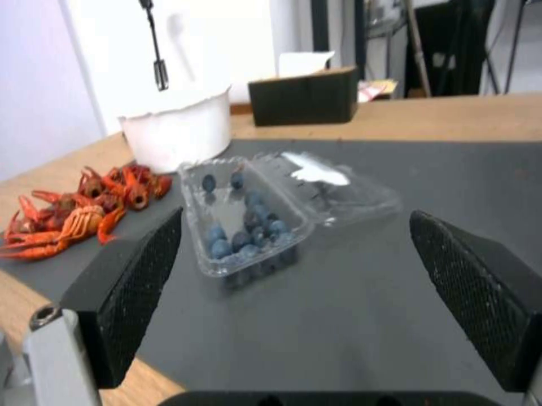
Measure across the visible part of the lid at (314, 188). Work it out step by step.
Actual span ≈ 17.5 cm
Endpoints: (254, 167), (387, 214)
Span in pixels = √((387 − 254)² + (214 − 167)²) = 141 px
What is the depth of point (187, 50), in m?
0.890
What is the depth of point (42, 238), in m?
0.363
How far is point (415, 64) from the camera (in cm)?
223.5
